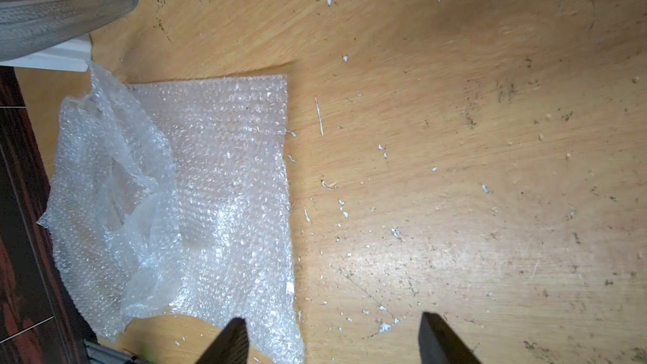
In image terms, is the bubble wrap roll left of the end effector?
Yes.
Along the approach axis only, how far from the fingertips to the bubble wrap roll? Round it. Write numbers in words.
Twenty-three centimetres.
